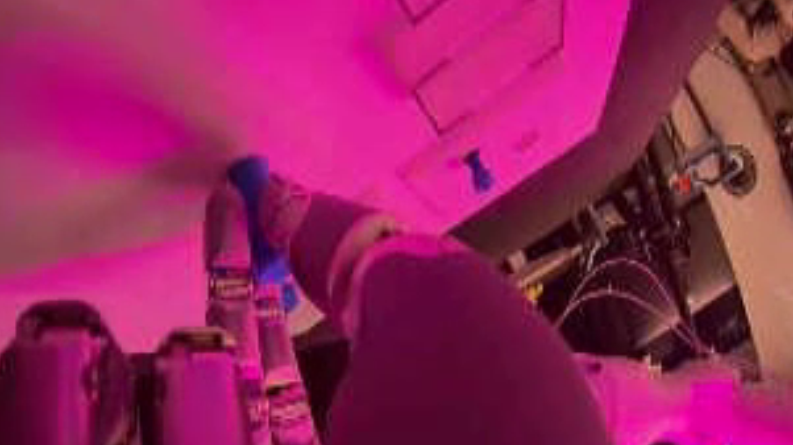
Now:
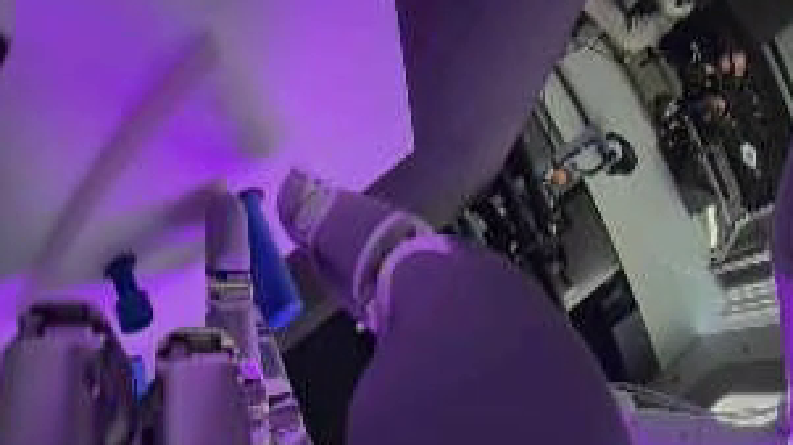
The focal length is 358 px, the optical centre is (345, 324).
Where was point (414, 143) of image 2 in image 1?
[597, 127]
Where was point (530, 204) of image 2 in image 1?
[659, 198]
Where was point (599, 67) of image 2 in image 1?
[723, 73]
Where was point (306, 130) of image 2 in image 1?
[564, 107]
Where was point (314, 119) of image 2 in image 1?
[570, 102]
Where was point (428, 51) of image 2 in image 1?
[622, 72]
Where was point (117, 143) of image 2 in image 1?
[517, 88]
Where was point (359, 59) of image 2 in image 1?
[597, 74]
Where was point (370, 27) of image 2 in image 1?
[606, 59]
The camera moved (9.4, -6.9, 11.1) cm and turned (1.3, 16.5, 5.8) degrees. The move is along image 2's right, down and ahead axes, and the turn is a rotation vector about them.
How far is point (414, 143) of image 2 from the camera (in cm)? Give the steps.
Same point in image 1: (597, 127)
Lens distortion: too large to triangulate
Depth ≈ 22.1 cm
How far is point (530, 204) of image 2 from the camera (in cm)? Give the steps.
Same point in image 1: (659, 198)
Lens distortion: too large to triangulate
Depth ≈ 55.4 cm
